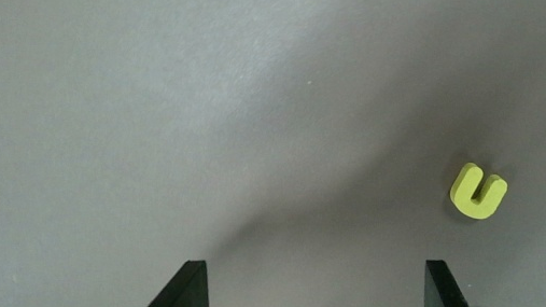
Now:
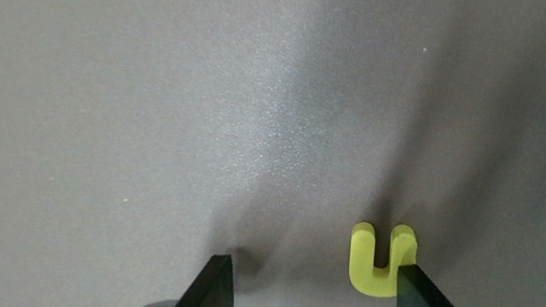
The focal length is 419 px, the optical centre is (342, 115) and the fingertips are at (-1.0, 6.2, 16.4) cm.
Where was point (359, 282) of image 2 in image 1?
[459, 201]
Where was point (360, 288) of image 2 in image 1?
[458, 205]
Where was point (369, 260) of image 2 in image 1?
[472, 189]
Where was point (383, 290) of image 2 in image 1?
[473, 212]
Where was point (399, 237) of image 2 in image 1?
[498, 181]
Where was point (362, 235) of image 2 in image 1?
[475, 170]
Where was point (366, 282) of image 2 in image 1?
[464, 203]
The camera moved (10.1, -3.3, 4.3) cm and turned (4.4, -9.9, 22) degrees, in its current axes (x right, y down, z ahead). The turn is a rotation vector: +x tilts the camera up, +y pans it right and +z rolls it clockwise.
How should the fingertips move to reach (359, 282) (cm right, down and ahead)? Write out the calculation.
Match in image 1: (459, 201)
Lens distortion: small
Corrected for the turn = (459, 201) rotated by (-4.4, 9.9, -22) degrees = (576, 172)
Shift in x = 576 - 359 = 217 px
Pixels from centre = 576 - 342 = 234 px
Depth = (focal length * move right - pixels from centre * move ahead) / shift = (419 * 10.1 - 234 * 4.3) / 217 = (4231.9 - 1006.2) / 217 = 3225.7 / 217 = 14.9 cm
Right of the camera = (x - centre x) * depth / focal length = (359 - 342) * 14.9 / 419 = 0.6 cm
Down from the camera = (y - centre y) * depth / focal length = (282 - 115) * 14.9 / 419 = 5.9 cm
Offset = (right, down, depth) - fingertips = (0.6, 5.9, 14.9) - (-1.0, 6.2, 16.4) = (1.6, -0.3, -1.5) cm
If I closed now, would that point be between the fingertips? yes
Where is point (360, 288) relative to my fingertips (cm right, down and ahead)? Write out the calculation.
Match in image 1: (458, 205)
Lens distortion: small
Corrected for the turn = (458, 205) rotated by (-4.4, 9.9, -22) degrees = (577, 177)
Shift in x = 577 - 360 = 217 px
Pixels from centre = 577 - 342 = 235 px
Depth = (focal length * move right - pixels from centre * move ahead) / shift = (419 * 10.1 - 235 * 4.3) / 217 = (4231.9 - 1010.5) / 217 = 3221.4 / 217 = 14.8 cm
Right of the camera = (x - centre x) * depth / focal length = (360 - 342) * 14.8 / 419 = 0.6 cm
Down from the camera = (y - centre y) * depth / focal length = (288 - 115) * 14.8 / 419 = 6.1 cm
Offset = (right, down, depth) - fingertips = (0.6, 6.1, 14.8) - (-1.0, 6.2, 16.4) = (1.6, -0.1, -1.6) cm
If I closed now, would that point be between the fingertips? yes
